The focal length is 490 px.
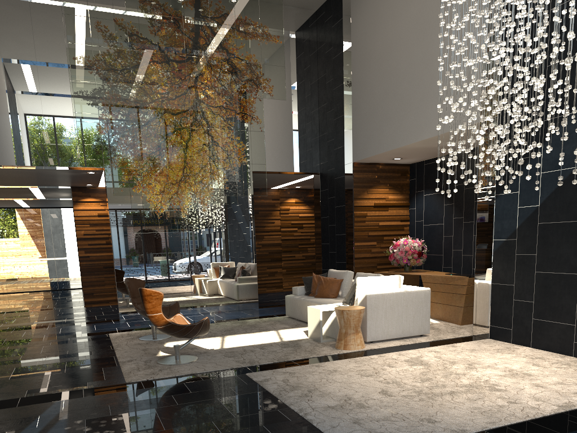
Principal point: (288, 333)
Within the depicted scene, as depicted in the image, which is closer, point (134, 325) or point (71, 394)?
point (71, 394)

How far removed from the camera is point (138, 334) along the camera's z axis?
778cm

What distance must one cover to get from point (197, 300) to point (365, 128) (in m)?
4.52

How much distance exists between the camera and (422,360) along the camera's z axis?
5463 millimetres

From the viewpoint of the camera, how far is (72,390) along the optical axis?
481 cm

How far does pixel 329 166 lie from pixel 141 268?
432cm

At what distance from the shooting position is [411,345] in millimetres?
6267

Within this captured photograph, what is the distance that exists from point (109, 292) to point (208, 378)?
7783 millimetres

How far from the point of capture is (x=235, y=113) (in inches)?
339

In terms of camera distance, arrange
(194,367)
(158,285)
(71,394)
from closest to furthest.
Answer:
(71,394), (194,367), (158,285)

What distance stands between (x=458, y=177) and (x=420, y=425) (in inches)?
246

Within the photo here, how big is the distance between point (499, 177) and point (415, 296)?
2.28m

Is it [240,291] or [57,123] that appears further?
[240,291]

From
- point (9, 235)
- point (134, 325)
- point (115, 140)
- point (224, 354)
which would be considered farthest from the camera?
point (9, 235)

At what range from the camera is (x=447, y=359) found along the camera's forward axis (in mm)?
5470

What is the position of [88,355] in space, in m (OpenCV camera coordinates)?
(-2.64, 0.29, 6.40)

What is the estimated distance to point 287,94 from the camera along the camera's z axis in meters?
9.84

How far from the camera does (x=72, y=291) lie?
636 inches

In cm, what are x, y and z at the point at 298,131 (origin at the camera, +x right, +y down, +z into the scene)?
(20, -418, 1005)

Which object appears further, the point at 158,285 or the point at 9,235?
the point at 9,235

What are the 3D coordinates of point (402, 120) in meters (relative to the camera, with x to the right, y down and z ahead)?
(1.80, -3.36, 7.69)

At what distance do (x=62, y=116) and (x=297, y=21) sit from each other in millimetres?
4968

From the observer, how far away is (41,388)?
4949 mm
